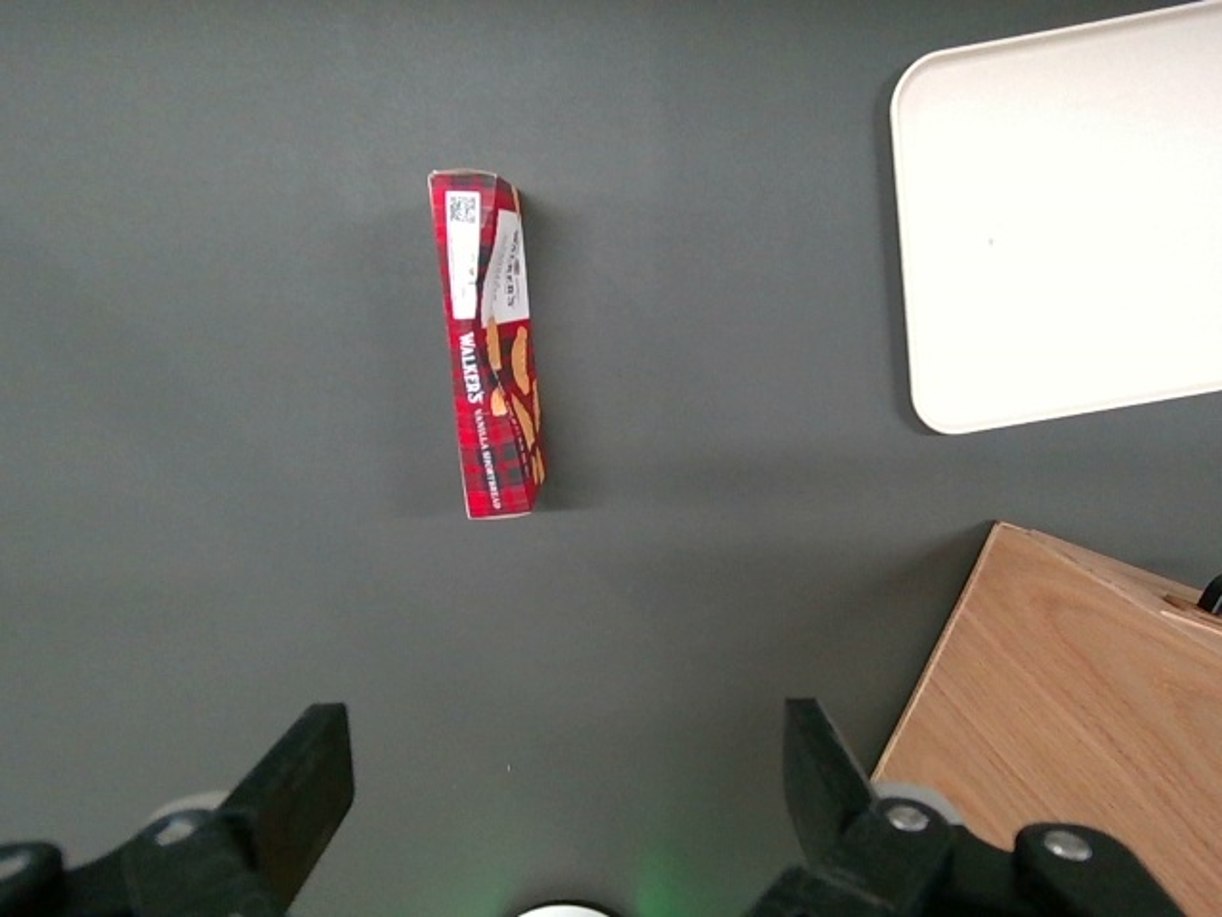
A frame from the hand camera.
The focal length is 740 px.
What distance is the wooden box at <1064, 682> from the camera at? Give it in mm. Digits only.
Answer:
459
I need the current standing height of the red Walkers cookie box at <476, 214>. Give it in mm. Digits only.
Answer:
110
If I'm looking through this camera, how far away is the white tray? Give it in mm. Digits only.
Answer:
523
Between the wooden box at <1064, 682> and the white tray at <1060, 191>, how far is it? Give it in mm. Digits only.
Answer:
339
